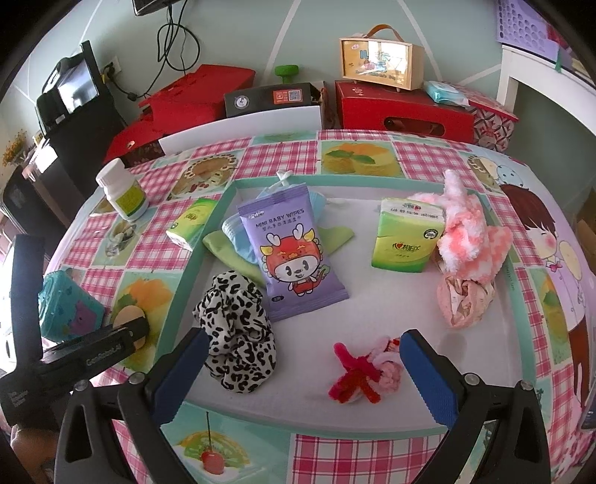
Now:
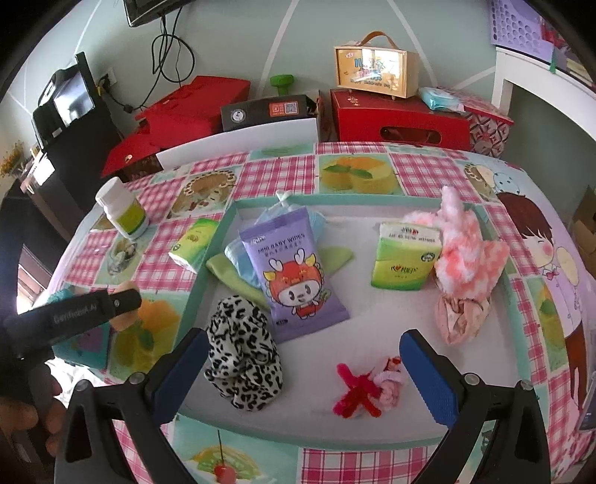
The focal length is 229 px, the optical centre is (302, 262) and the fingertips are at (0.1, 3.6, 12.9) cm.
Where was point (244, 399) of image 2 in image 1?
[235, 379]
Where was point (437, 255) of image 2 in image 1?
[440, 232]
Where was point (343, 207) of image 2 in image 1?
[344, 189]
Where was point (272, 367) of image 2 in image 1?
[266, 345]
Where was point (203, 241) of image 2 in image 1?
[202, 219]
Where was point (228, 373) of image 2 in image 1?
[219, 349]
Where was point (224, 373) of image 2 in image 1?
[215, 349]
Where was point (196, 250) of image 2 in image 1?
[193, 228]
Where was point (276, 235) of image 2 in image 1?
[275, 210]
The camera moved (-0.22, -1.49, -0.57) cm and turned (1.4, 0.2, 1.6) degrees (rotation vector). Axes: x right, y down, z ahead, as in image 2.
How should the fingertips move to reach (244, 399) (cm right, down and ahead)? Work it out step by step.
Match in image 1: (235, 379)
Lens distortion: too large to triangulate
Estimated depth ≈ 13.9 cm
Right of the camera ≈ -4.1 cm
Down from the camera ≈ 9.8 cm
Offset = (right, down, depth) - fingertips = (-4.1, 9.8, 13.9) - (0.1, 3.6, 12.9) = (-4.2, 6.2, 1.0) cm
Between the fingers? no
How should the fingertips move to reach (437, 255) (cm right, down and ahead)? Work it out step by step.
Match in image 1: (440, 232)
Lens distortion: too large to triangulate
Estimated depth ≈ 14.3 cm
Right of the camera ≈ 9.7 cm
Down from the camera ≈ -0.5 cm
Offset = (right, down, depth) - fingertips = (9.7, -0.5, 14.3) - (0.1, 3.6, 12.9) = (9.6, -4.1, 1.4) cm
Between the fingers? no
